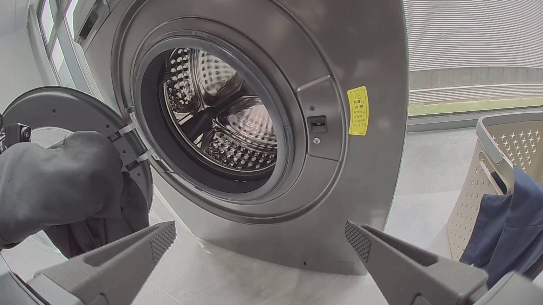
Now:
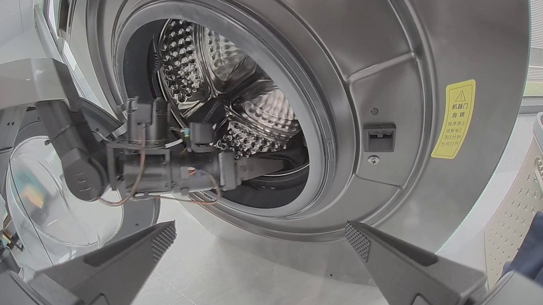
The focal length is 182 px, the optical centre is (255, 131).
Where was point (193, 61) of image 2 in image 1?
[187, 77]
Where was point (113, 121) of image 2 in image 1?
[121, 120]
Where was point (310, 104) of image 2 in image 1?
[274, 103]
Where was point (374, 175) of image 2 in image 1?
[320, 152]
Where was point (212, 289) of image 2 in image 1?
[195, 287]
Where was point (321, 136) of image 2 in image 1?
[283, 124]
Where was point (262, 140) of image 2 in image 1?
[243, 149]
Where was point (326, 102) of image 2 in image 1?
[283, 103]
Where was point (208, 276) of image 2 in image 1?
[191, 275]
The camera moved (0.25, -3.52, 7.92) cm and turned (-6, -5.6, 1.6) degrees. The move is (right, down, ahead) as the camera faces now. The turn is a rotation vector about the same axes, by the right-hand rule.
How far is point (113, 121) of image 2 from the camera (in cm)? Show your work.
In image 1: (121, 120)
Lens distortion: too large to triangulate
Depth ~ 29.7 cm
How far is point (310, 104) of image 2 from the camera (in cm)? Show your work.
In image 1: (274, 103)
Lens distortion: small
Corrected for the turn = (274, 103) rotated by (6, 5.6, -1.6) degrees = (292, 82)
Disparity in y = 82 - 104 = -22 px
Pixels from centre = 82 - 131 = -49 px
Depth = (focal length * move down - pixels from centre * move ahead) / disparity = (182 * (-3.52) - (-49) * 7.92) / (-22) = (-640.64 - (-388.08)) / (-22) = -252.56 / (-22) = 11.5 cm
